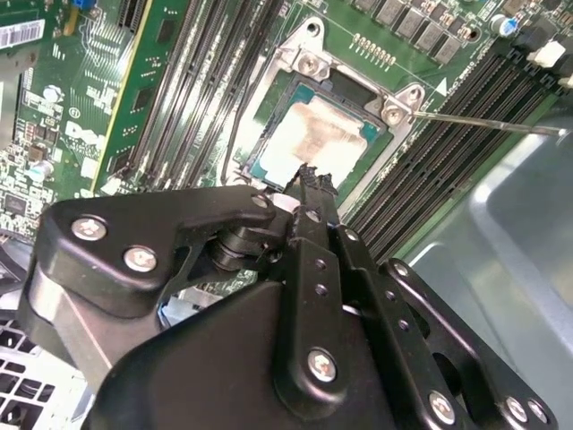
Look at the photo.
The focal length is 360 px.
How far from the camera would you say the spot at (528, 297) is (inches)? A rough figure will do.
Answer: 6
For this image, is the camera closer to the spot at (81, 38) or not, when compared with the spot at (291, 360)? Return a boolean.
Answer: False
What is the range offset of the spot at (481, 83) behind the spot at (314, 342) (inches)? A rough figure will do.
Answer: 4
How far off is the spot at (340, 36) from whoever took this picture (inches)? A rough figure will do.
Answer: 6
